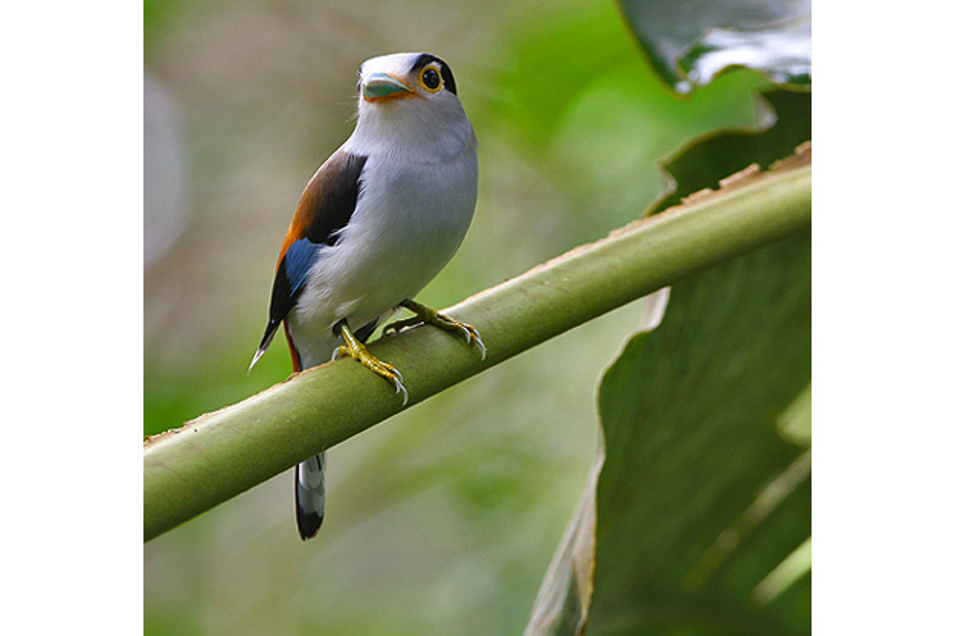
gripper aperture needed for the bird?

Probably around 4.9 centimetres.

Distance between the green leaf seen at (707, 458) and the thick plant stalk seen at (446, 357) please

Around 13.8 centimetres, point to point.

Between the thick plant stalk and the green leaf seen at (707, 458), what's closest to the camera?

The thick plant stalk is closest.

